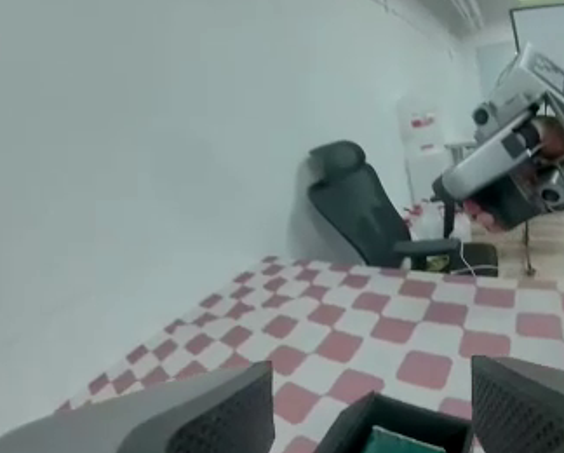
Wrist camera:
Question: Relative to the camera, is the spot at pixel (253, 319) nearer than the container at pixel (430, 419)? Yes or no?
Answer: No.

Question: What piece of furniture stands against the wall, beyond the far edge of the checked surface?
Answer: Chair

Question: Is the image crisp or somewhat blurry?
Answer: Somewhat blurry

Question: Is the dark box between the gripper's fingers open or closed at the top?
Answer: Open at the top

